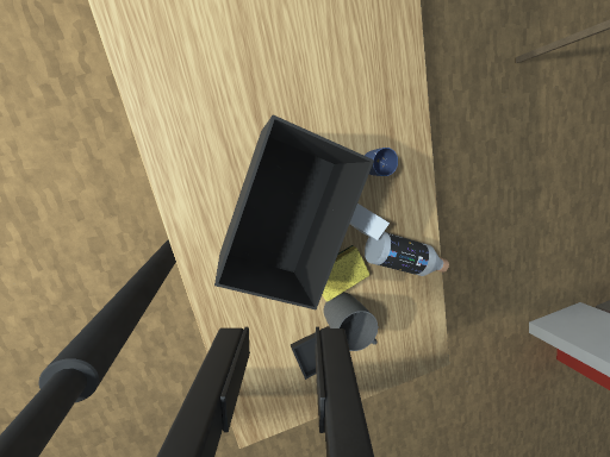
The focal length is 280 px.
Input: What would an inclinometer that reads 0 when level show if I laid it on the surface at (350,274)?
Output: Around 0 deg
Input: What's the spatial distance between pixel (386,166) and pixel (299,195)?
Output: Around 18.6 cm
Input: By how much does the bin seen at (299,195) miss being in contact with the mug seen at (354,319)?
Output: Around 9.5 cm
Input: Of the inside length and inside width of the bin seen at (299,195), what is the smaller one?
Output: Around 14.7 cm
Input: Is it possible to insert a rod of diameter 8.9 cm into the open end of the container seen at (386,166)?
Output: No
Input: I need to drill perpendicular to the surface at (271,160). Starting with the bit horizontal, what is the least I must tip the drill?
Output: Around 90 deg
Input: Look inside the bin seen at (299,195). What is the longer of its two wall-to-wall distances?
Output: Around 23.2 cm
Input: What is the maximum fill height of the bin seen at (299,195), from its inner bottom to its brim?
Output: Around 15.2 cm
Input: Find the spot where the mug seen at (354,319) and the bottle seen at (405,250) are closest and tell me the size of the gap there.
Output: Around 8.3 cm
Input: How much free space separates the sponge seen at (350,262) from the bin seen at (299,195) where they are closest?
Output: Around 2.7 cm
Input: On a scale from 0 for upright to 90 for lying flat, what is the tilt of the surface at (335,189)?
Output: Around 0 deg
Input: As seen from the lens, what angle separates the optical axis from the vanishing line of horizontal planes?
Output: Around 72 deg
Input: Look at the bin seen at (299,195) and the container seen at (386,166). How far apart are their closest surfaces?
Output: Around 5.2 cm
